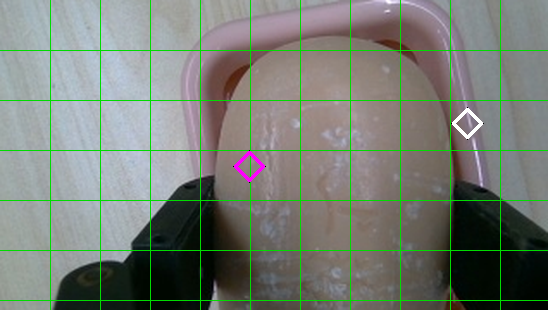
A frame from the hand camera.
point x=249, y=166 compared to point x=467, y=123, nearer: point x=249, y=166
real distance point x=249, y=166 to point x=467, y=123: 2.8 inches
